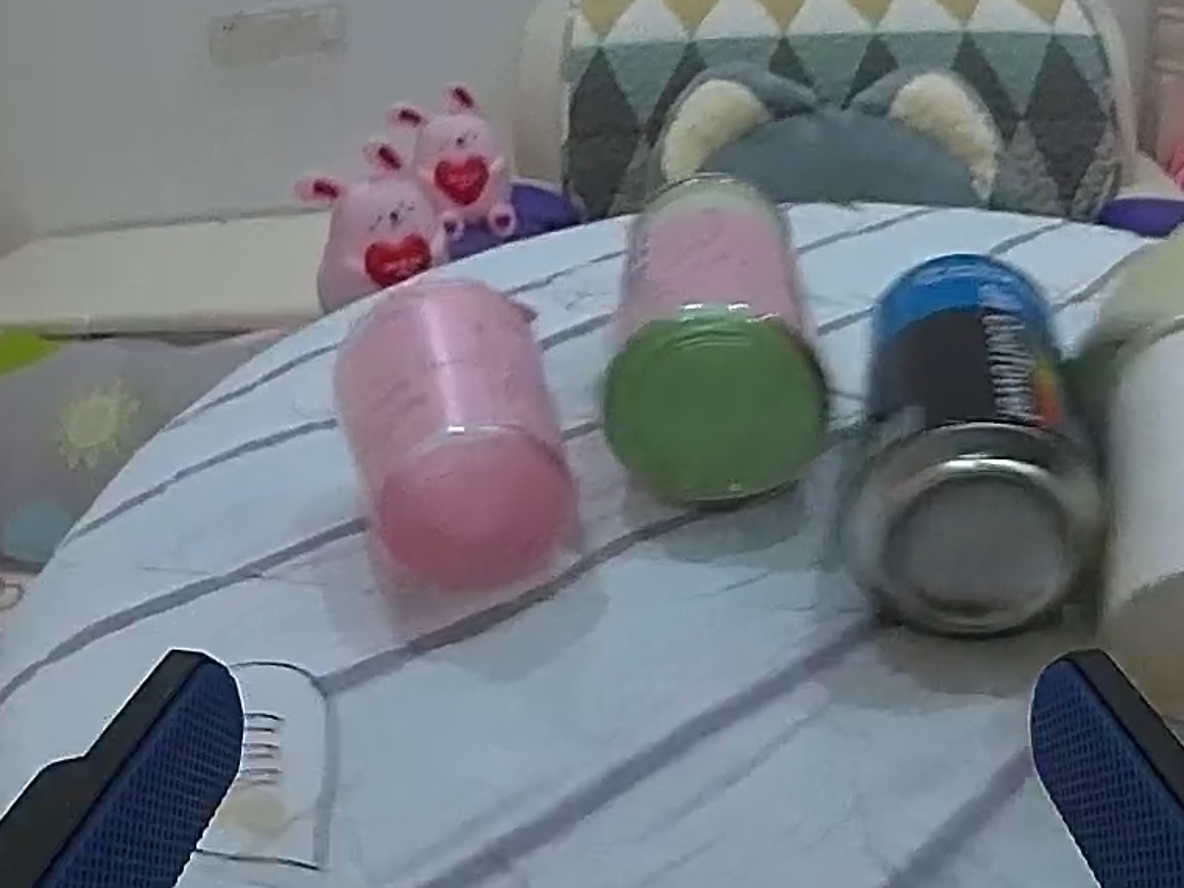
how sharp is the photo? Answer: it's rather soft, with some blur on the things on the table.
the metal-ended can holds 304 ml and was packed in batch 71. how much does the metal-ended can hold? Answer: it holds 304 ml.
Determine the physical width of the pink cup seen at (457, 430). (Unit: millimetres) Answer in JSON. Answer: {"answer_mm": 55}
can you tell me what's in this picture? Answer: a few cylindrical containers are lying on a table with a white, grey-striped cover, with a gripper's two blue and black fingers in front and pink plush-like figures and a patterned chair or cushion behind.
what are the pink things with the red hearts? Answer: pink animal figures with long ears
